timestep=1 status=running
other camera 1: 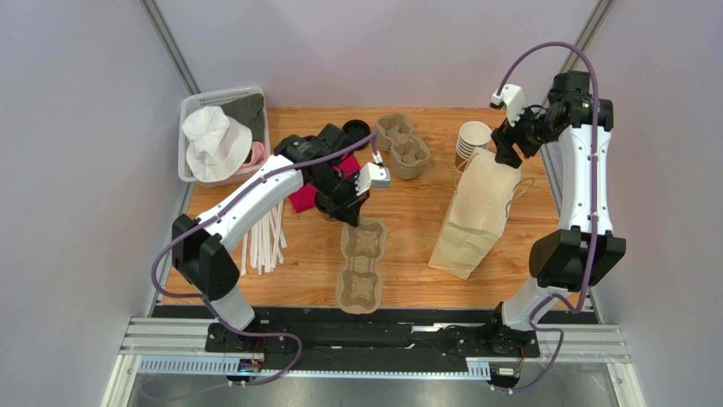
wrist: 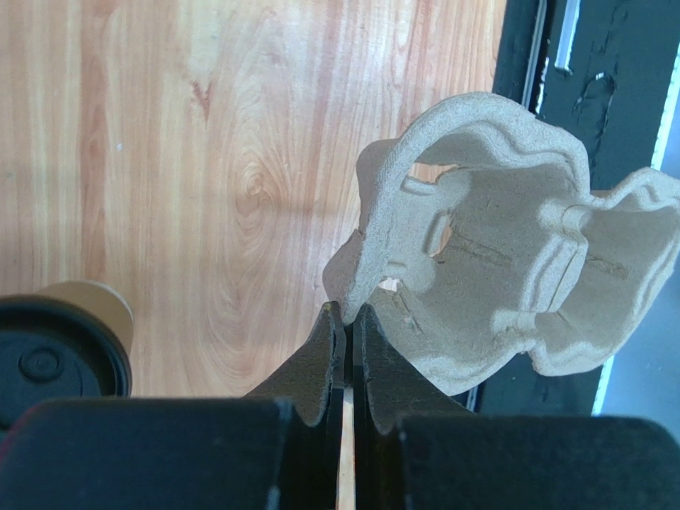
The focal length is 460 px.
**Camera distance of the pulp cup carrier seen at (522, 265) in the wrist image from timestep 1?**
16.3 centimetres

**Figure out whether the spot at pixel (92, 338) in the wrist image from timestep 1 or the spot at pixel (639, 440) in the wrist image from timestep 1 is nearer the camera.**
The spot at pixel (639, 440) in the wrist image from timestep 1

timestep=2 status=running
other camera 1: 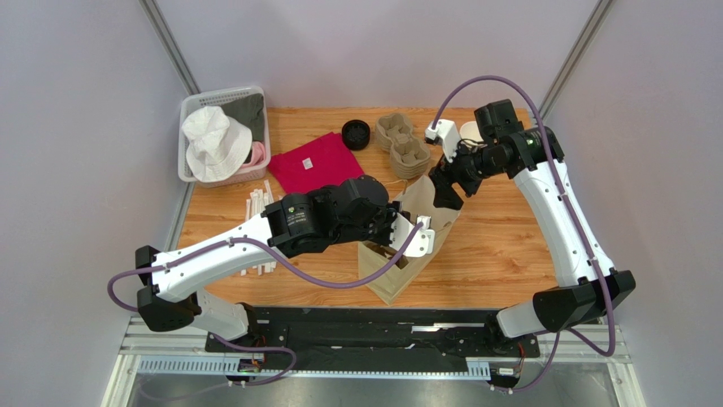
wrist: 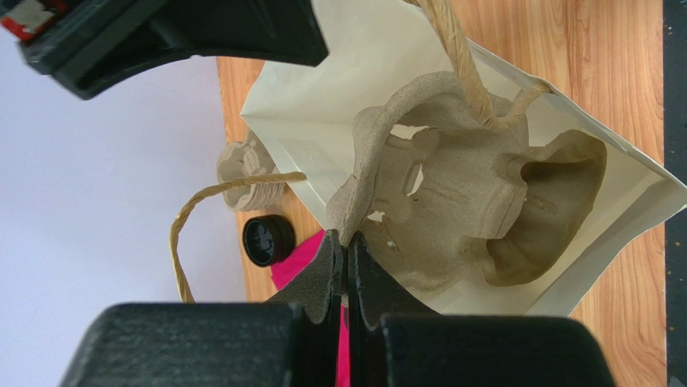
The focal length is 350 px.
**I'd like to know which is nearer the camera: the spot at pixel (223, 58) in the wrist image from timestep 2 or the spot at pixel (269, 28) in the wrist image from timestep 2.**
The spot at pixel (269, 28) in the wrist image from timestep 2

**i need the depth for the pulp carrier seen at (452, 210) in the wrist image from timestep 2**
16.1 centimetres

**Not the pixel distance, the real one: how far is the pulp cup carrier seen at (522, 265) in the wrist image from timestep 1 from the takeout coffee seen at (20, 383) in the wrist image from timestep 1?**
22.0 centimetres

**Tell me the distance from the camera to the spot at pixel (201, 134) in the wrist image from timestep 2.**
71.3 centimetres

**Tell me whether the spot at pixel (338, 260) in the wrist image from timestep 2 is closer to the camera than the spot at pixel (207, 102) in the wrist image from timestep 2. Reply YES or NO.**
YES

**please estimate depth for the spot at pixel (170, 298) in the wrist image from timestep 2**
66.5 centimetres

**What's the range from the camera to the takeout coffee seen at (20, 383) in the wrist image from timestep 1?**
20.8 centimetres

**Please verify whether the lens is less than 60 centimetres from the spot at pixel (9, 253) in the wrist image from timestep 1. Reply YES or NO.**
YES

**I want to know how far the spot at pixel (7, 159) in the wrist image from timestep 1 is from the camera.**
27.9 centimetres

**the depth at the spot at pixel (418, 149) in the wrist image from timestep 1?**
11.6 centimetres

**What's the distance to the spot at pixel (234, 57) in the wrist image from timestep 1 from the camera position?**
29.5 centimetres

